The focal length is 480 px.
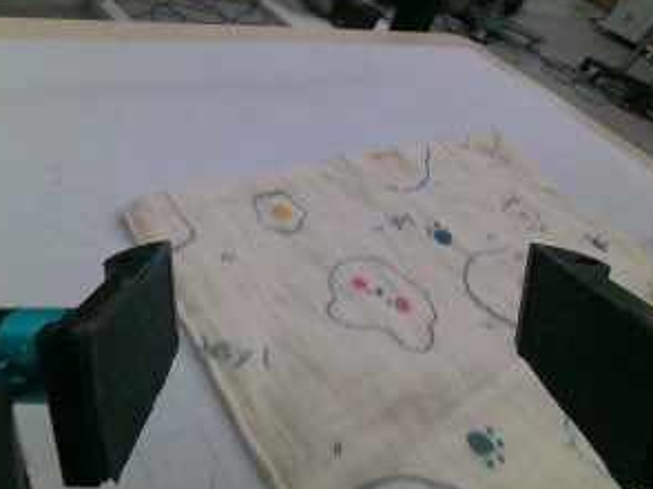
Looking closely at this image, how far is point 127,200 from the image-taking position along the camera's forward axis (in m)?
0.213

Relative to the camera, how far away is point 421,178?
314 mm

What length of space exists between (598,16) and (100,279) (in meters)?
5.693

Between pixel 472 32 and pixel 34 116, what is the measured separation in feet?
11.084

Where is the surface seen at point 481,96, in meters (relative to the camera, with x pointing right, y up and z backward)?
(0.145, 0.139, -0.460)

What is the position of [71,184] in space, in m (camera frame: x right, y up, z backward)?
(-0.114, 0.027, -0.209)

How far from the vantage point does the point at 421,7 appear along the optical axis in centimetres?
132.5

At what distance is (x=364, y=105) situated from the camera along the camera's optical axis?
363 millimetres

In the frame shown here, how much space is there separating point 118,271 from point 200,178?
165 millimetres

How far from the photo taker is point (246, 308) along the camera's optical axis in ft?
0.633

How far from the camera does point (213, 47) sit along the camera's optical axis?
35.4 cm

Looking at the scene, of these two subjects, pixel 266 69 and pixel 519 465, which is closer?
pixel 519 465

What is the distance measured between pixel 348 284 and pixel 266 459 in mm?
90

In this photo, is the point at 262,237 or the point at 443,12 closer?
the point at 262,237

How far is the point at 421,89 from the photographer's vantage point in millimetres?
423

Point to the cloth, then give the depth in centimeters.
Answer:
[364, 304], 21.6 centimeters

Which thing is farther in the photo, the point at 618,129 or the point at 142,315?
the point at 618,129

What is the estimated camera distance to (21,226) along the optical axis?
7.23 inches
